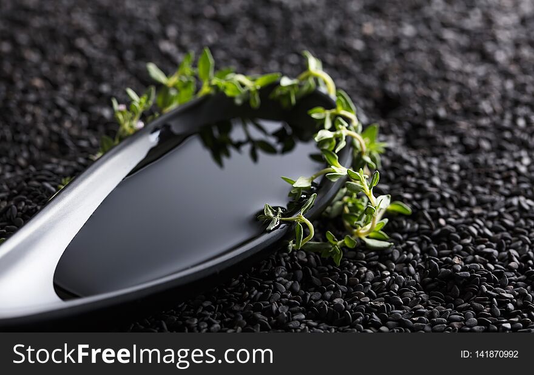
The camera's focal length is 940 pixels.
Operator: From this vantage point, how far off is the spot at pixel [419, 292]?
Robot: 18.1 centimeters.
Operator: How far into the scene is the small green leaf @ [206, 65], counting from the camera?
Robot: 20.7 centimeters.
Operator: Can you measure the small green leaf @ [206, 65] to the thyme sprig @ [328, 140]?
Robot: 3.7 centimeters.
Operator: Of the two, the thyme sprig @ [328, 140] and the spot at pixel [45, 127], which is closest to the camera?
Robot: The thyme sprig @ [328, 140].
Operator: Find the distance between the spot at pixel [497, 75] and the spot at pixel [446, 129].
Robot: 3.1 centimeters.
Operator: Measure the spot at pixel [45, 127] to the spot at pixel [419, 292], straight line.
Robot: 9.7 centimeters.
Operator: In this picture, how far from the camera is the spot at pixel [446, 129]?
Robot: 22.5 centimeters.
Operator: From the camera, how far is the spot at pixel [497, 75]?
Robot: 24.6 centimeters.
